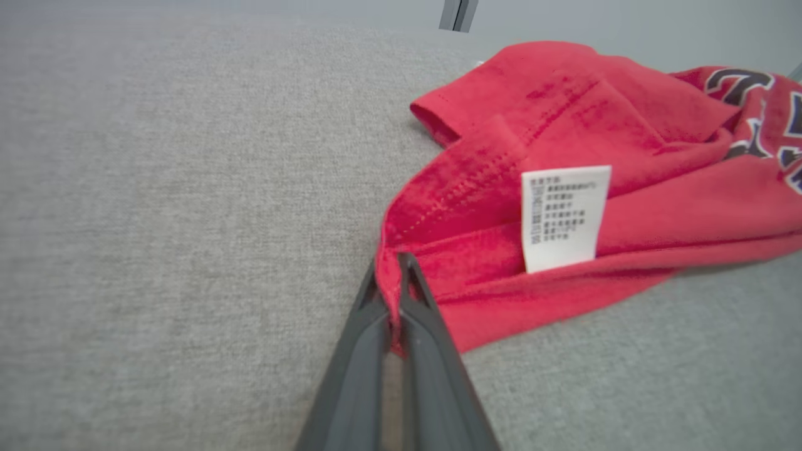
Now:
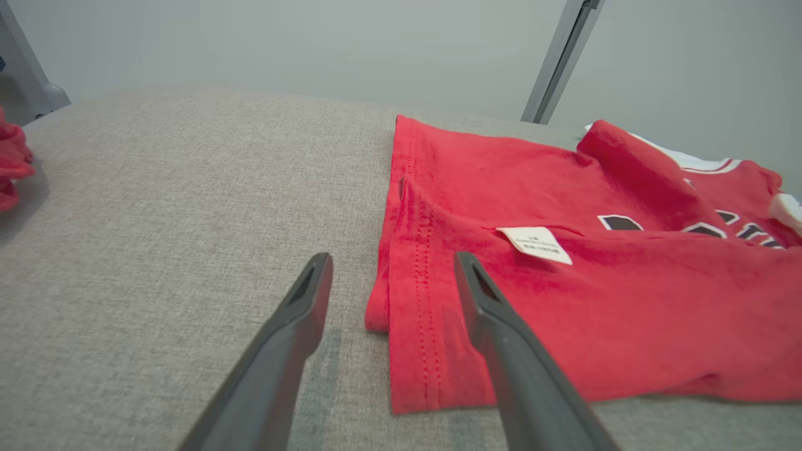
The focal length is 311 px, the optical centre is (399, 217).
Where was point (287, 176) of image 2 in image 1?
[75, 91]
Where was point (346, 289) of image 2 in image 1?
[140, 234]
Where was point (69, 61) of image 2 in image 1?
out of view
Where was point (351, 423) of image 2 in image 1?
[129, 435]
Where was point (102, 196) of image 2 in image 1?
out of view
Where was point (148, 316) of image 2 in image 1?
out of view
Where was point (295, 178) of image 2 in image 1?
[88, 92]
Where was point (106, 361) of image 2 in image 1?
out of view
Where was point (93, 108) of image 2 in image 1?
out of view
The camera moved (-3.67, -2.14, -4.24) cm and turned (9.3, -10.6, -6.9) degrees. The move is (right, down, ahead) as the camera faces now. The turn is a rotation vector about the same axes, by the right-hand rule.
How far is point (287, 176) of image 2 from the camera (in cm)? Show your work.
In image 1: (75, 91)
Lens distortion: too large to triangulate
Estimated depth ≈ 20.5 cm
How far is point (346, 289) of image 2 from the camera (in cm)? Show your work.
In image 1: (140, 234)
Lens distortion: small
Corrected for the turn = (140, 234) rotated by (-9.3, 10.6, 6.9) degrees = (220, 255)
Shift in x = 220 − 346 = -126 px
Pixels from centre = 220 − 399 = -179 px
Depth = (focal length × move right − pixels from centre × move ahead) ÷ shift = (311 × (-3.67) − (-179) × (-4.24)) ÷ (-126) = (-1141.37 − 758.96) ÷ (-126) = -1900.33 ÷ (-126) = 15.1 cm
